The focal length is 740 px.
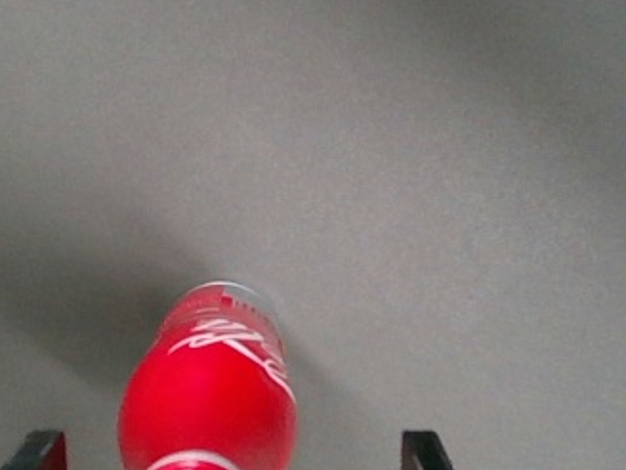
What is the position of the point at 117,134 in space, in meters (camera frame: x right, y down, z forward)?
(-0.084, -0.043, 0.310)

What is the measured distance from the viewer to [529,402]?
13.46 inches

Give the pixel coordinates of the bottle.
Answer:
(201,467)

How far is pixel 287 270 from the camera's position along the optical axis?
1.060 feet

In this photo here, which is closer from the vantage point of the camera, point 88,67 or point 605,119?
point 88,67

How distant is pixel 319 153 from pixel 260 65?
0.151 ft

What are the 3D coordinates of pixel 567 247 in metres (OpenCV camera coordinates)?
(0.115, 0.005, 0.339)

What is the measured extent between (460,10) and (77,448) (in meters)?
0.254

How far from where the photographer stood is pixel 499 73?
0.330 metres

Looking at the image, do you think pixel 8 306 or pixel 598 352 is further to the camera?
pixel 598 352

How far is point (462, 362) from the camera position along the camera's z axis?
13.26 inches

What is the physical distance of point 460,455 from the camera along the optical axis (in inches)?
13.36

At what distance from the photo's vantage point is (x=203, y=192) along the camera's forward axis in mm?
316

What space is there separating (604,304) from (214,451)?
9.39 inches

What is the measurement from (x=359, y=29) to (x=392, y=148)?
0.176 ft

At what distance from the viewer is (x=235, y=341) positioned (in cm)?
20.7

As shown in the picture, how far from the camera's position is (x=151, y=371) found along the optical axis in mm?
194

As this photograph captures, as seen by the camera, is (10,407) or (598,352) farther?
(598,352)
